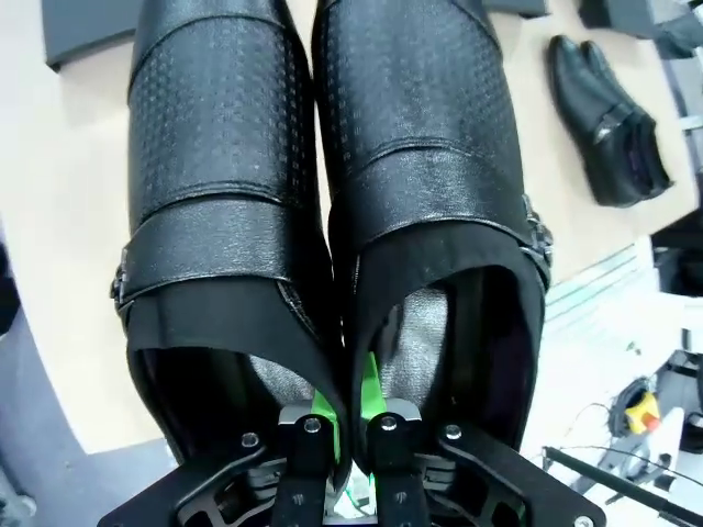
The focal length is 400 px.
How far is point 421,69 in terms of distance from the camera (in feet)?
0.387

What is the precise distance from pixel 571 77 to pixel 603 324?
51.2cm

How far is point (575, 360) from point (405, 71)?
2.483 feet

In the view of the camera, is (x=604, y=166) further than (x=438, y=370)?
Yes

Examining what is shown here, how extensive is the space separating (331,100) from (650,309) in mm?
836

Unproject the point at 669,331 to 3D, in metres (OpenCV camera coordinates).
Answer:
(0.641, 0.123, 0.610)

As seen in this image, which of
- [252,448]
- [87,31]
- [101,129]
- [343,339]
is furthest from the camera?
[101,129]

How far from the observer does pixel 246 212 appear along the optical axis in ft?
0.352

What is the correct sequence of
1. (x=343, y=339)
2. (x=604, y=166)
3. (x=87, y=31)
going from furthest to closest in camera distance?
(x=604, y=166) > (x=87, y=31) > (x=343, y=339)

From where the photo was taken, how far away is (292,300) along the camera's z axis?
107 millimetres

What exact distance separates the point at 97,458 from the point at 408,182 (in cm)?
145.6

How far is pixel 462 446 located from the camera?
0.098 metres

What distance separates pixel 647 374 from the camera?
2.392 ft

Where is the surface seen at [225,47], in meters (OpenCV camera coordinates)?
(-0.041, -0.073, 0.112)

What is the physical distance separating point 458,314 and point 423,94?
0.077 m

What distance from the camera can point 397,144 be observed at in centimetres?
11.6

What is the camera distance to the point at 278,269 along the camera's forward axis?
0.106 metres

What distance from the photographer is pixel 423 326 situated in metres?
0.143

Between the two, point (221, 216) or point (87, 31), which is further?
point (87, 31)

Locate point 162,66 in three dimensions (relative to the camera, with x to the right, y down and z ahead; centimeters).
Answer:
(-6.4, -6.9, 11.2)

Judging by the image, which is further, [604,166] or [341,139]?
[604,166]

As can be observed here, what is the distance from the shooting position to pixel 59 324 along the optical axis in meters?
0.311

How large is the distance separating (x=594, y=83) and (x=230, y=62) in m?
0.550
